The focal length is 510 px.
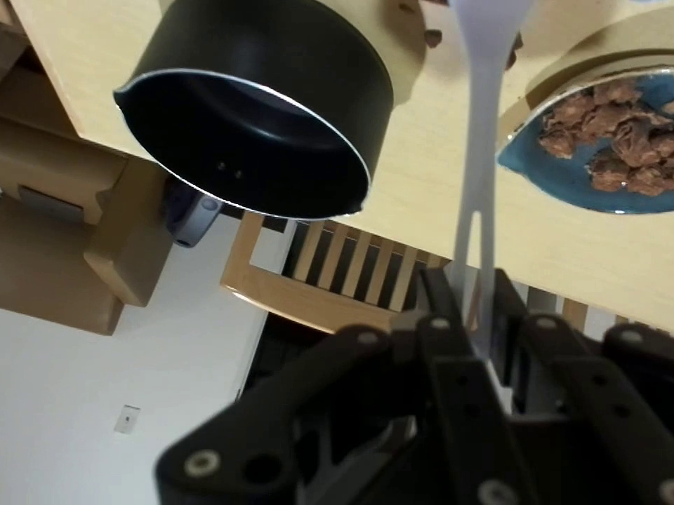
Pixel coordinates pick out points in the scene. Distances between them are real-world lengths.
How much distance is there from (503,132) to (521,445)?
407 millimetres

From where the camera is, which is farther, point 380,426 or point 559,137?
point 559,137

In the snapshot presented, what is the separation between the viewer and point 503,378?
0.138 m

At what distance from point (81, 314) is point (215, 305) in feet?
1.786

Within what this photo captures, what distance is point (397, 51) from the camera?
0.401 metres

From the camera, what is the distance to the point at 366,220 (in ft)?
2.273

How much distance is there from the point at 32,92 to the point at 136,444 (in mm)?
1446

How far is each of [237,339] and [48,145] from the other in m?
1.104

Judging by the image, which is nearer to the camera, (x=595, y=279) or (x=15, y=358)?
(x=595, y=279)

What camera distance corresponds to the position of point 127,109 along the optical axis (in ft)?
1.402

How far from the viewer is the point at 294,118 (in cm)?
51.7

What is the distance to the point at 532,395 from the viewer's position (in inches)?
4.68

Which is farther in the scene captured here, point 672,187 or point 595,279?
point 595,279

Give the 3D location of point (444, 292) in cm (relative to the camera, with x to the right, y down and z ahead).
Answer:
(3.1, 1.1, 14.6)

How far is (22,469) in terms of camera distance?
2.231 m

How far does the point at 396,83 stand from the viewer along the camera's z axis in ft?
1.420

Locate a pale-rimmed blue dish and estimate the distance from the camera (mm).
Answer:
(556, 176), 455 mm

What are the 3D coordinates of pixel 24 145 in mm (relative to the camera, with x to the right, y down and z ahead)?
(-1039, -358, 1803)
